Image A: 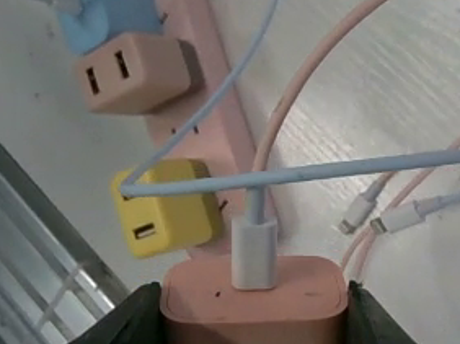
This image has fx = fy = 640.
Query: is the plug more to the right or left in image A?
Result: left
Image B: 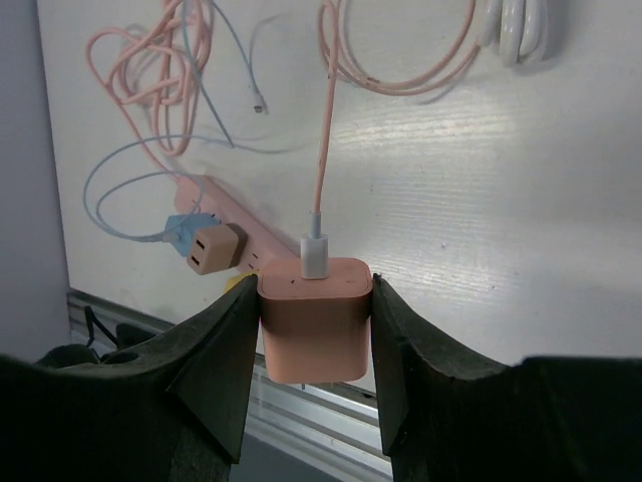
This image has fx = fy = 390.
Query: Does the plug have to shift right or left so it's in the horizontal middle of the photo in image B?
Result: right
